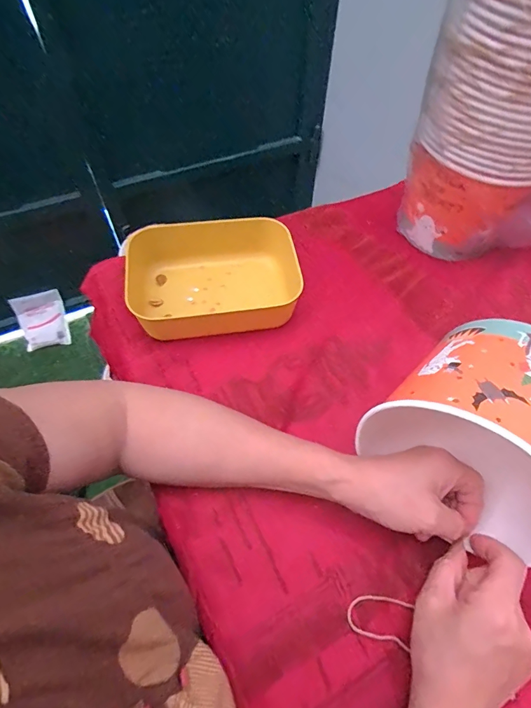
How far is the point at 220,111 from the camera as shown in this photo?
1179 millimetres

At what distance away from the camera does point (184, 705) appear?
0.835 feet

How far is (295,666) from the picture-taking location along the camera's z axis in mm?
303

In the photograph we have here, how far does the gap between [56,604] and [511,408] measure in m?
0.291

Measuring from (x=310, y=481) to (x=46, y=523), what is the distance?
0.605ft

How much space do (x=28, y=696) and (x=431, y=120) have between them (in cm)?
54.7

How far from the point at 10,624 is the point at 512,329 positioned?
38.3 cm

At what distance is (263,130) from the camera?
4.519ft

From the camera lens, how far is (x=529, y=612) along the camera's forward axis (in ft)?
1.058

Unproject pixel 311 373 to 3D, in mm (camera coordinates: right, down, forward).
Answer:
(51, 21, 436)

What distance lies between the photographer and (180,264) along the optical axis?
0.514 meters

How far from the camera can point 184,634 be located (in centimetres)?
27.5

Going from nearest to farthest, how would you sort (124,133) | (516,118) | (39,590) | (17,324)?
(39,590), (516,118), (124,133), (17,324)

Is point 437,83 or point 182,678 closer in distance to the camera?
point 182,678

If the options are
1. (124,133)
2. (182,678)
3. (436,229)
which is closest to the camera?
(182,678)

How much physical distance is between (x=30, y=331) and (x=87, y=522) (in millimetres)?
1465

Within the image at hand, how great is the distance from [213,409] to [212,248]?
245 mm

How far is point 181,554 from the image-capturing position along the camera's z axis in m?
0.346

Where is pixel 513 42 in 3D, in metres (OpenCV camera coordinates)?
(0.209, -0.262, 0.325)

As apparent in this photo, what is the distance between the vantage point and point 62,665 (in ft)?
0.656

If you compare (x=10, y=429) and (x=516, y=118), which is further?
(x=516, y=118)

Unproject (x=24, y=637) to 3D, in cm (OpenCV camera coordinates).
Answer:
(-11.5, 13.5, 19.2)
